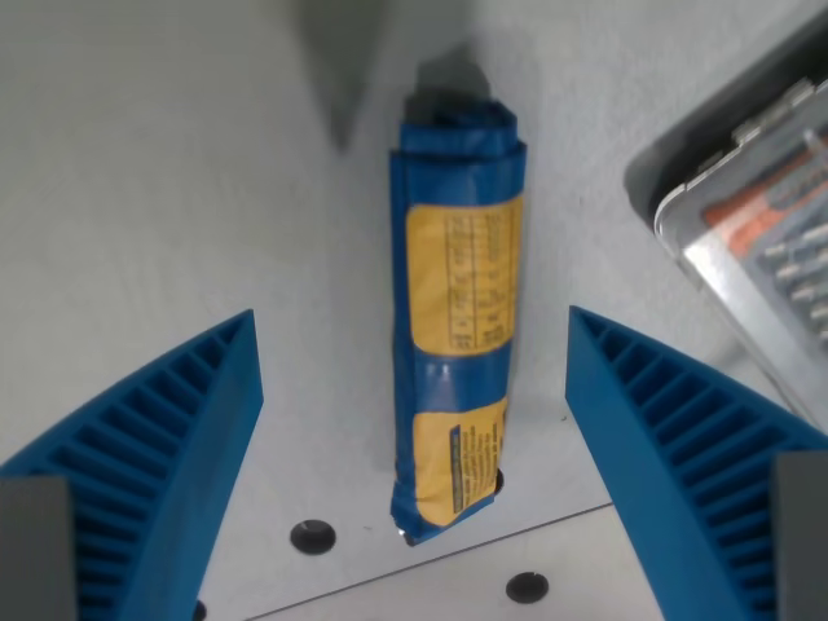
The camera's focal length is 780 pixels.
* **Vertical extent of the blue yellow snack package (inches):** 1.2
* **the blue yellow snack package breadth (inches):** 1.5
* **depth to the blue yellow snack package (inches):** 8.5
